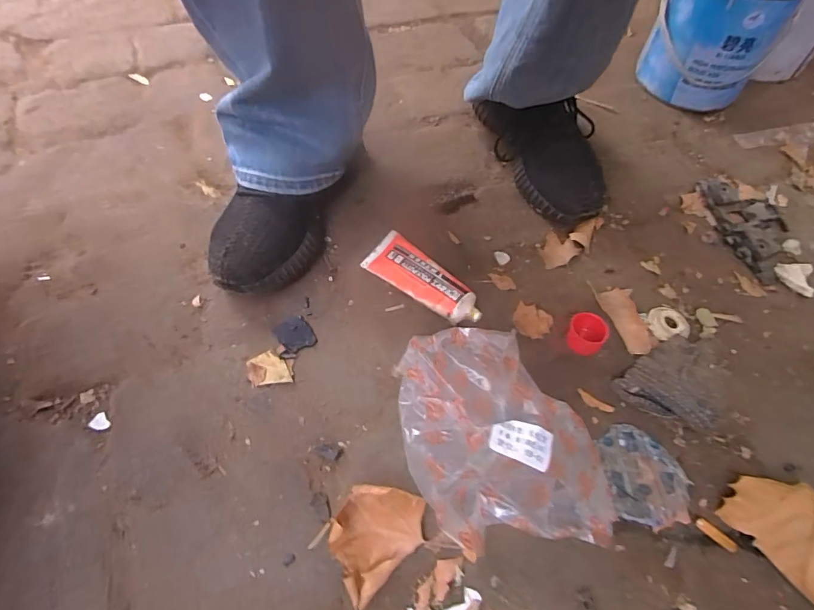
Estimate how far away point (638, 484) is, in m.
0.385
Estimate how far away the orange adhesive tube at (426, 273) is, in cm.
47.6
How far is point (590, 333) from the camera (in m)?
0.442
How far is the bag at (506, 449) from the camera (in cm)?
37.8
